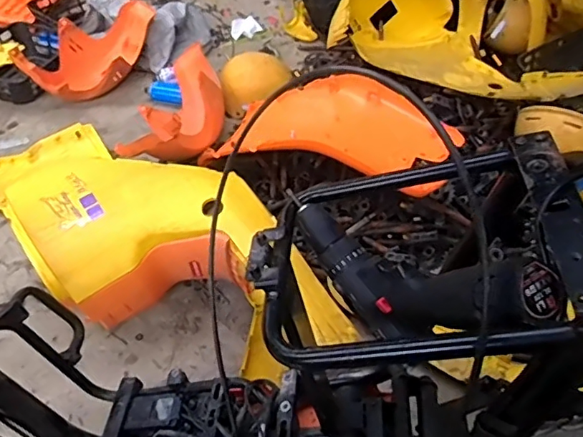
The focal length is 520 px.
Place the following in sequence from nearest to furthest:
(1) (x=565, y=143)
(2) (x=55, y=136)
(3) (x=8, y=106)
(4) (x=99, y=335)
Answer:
1. (4) (x=99, y=335)
2. (1) (x=565, y=143)
3. (2) (x=55, y=136)
4. (3) (x=8, y=106)

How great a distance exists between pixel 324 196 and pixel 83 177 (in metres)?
0.655

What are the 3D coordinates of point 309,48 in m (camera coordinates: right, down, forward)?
(0.063, -0.618, 1.926)

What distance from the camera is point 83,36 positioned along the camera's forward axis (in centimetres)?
168.4

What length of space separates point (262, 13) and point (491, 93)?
3.668ft

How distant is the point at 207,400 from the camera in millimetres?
816

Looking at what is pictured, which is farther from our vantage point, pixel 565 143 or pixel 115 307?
pixel 565 143

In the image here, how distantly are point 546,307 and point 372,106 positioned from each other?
3.443 feet

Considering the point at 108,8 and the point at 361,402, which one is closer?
the point at 361,402

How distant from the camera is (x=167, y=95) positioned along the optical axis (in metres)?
1.636

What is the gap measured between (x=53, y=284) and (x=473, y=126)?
1090 mm

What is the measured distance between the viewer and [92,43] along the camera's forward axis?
67.11 inches

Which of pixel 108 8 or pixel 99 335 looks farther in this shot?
pixel 108 8

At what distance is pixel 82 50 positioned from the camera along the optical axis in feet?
5.519

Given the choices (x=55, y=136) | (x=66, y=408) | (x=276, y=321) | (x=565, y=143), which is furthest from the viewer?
(x=55, y=136)

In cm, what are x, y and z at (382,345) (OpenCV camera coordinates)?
(6.8, 9.5, 39.0)

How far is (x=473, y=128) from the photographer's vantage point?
4.609ft

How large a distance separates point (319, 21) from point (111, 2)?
0.726m

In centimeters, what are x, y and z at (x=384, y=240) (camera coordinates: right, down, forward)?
(22.4, 5.4, 127.1)

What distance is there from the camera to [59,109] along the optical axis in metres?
1.626

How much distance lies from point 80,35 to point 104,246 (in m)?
1.016

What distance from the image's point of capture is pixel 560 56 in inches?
63.75

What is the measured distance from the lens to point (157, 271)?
3.300 feet
